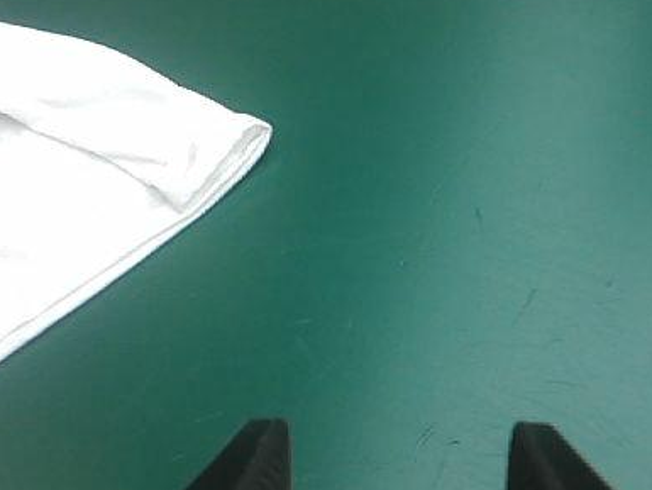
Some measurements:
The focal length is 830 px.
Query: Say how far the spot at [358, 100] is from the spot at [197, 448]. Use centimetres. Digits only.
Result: 21.2
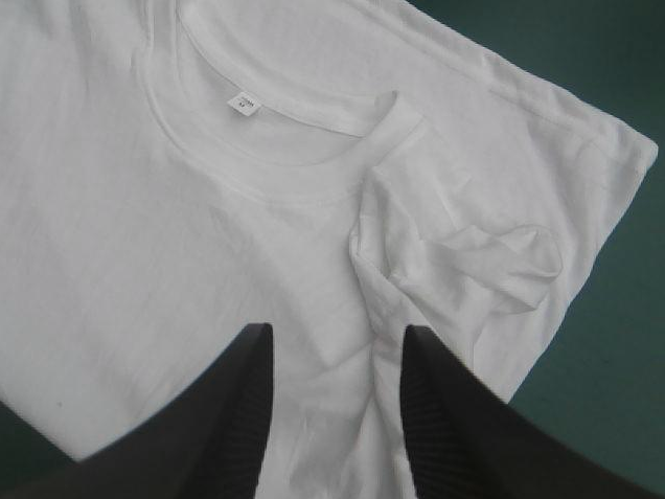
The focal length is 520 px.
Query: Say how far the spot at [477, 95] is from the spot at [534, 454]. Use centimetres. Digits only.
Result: 26.6
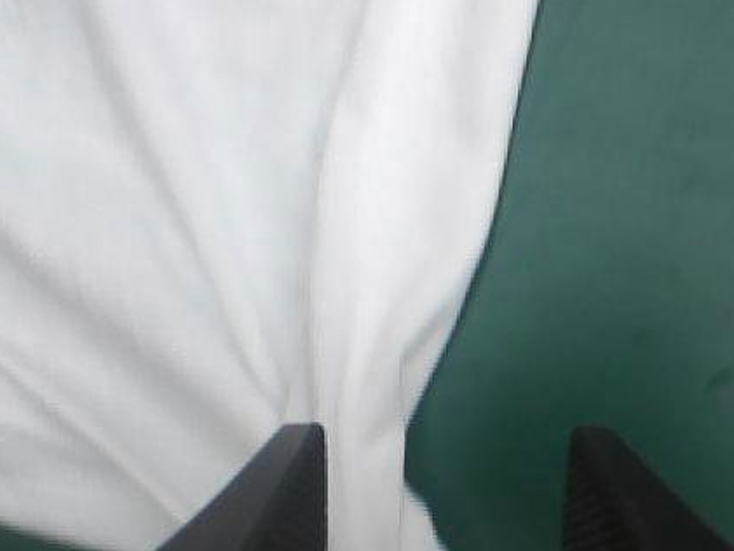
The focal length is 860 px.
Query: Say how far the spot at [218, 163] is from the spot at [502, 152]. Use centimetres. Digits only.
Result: 7.0
